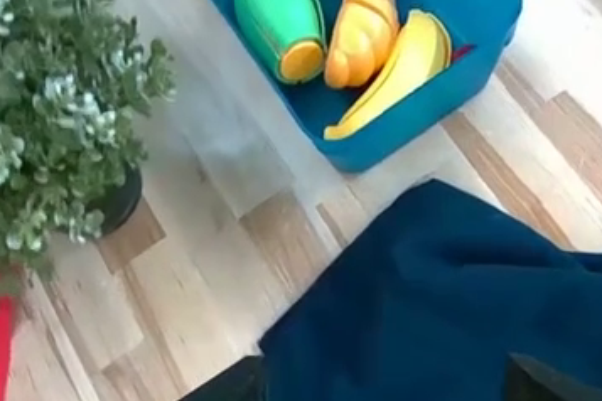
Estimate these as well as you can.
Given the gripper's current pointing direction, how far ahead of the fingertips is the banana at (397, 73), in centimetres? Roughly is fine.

23cm

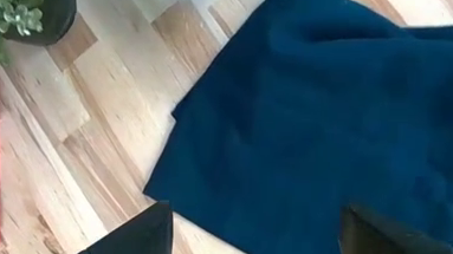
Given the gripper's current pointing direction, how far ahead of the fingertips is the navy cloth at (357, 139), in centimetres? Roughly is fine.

16cm

